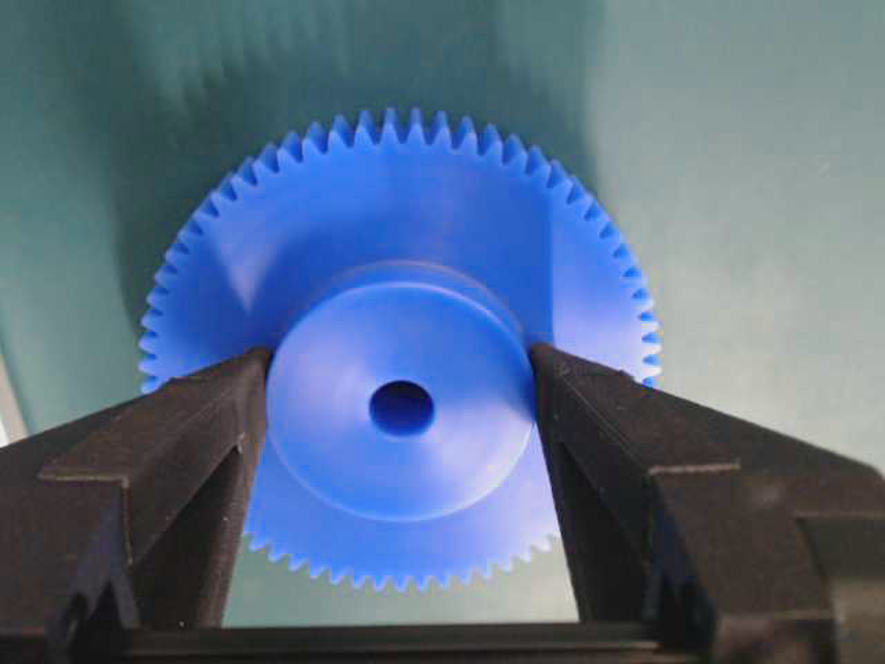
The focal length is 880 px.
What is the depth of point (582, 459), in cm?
13.2
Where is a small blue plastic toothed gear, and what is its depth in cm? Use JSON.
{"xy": [401, 414], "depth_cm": 16.8}
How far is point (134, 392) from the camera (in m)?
0.195
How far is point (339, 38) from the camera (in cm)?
16.4
